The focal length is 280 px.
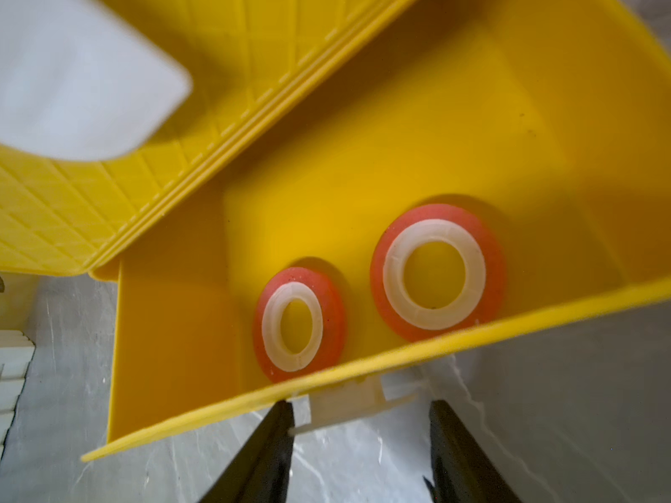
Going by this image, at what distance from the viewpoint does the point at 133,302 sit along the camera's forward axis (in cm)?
13.7

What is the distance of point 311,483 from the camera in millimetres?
130

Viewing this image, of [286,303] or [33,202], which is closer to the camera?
[33,202]

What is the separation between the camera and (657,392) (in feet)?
0.249

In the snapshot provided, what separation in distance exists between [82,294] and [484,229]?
37.8cm

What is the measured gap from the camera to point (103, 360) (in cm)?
25.7

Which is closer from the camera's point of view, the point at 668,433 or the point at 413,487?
the point at 668,433

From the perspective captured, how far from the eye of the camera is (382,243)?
4.93 inches

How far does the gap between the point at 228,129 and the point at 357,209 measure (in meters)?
0.073

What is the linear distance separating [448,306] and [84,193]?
0.127 metres

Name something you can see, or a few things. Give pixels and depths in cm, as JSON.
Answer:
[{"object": "open bottom drawer", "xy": [402, 143], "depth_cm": 13.3}]

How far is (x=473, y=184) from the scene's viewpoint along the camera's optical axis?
0.115 metres

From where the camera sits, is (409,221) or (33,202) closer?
(33,202)

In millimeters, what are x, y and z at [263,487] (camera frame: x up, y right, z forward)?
(-56, -18, 73)

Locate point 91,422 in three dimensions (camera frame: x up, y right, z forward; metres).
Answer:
(-0.131, -0.200, 0.249)

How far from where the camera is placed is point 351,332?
13.5 cm

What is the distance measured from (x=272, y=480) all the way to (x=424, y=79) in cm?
15.4

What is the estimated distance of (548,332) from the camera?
93mm
